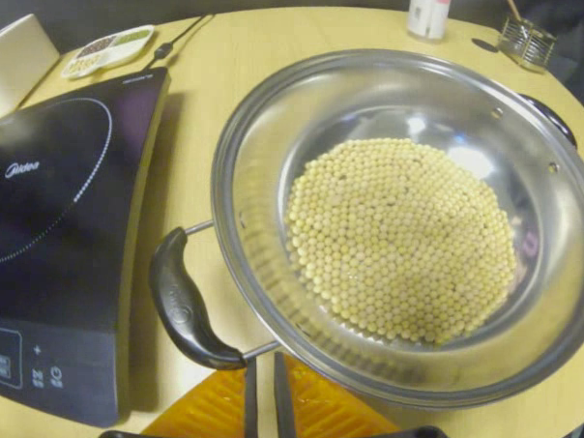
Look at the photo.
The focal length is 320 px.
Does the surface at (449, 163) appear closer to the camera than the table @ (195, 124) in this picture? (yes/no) Yes.
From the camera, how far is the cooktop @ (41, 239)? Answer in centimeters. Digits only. 16.8
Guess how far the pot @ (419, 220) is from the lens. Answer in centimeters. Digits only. 22.1
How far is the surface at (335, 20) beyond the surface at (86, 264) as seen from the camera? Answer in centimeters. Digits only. 27.5
